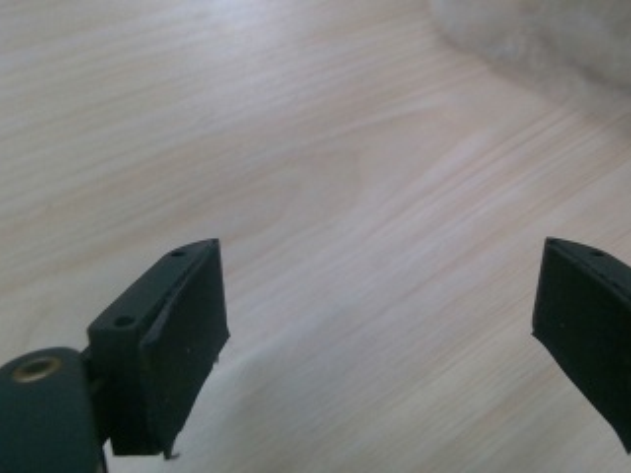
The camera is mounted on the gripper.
**Question:** What's the depth of the point at (630, 50) in this frame? Round it.
**Answer:** The depth is 19 centimeters.

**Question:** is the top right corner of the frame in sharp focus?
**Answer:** No, it's blurry.

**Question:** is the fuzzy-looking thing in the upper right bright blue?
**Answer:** No, it's a pale greyish beige.

**Question:** Estimate the distance between the camera and the spot at pixel (324, 73). Round it.
**Answer:** It's about 21 centimeters away.

**Question:** Let me check the distance from the point at (630, 50) to the spot at pixel (231, 454). Round it.
**Answer:** Just about 24 centimeters.

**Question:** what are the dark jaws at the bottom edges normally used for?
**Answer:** They close together to grip and hold objects.

